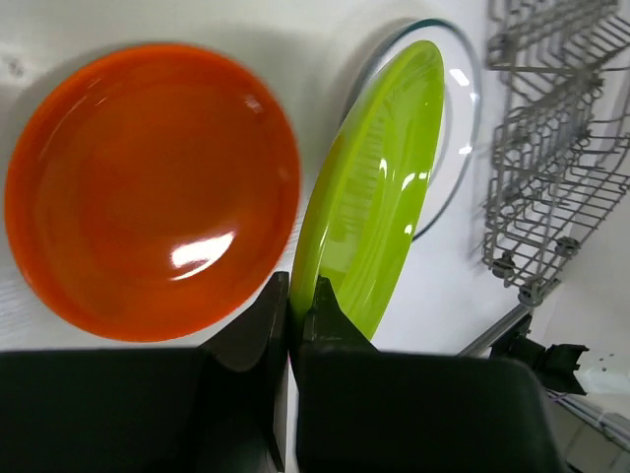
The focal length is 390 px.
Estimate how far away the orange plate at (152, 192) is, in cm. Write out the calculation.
Actual size: about 14.9 cm
Opposite edges: (152, 45), (152, 340)
Apparent size = 340 - 45 = 295 px
Distance = focal length * actual size / apparent size = 390 * 14.9 / 295 = 19.7 cm
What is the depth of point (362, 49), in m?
0.27
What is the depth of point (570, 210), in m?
0.78
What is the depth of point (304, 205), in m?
0.28
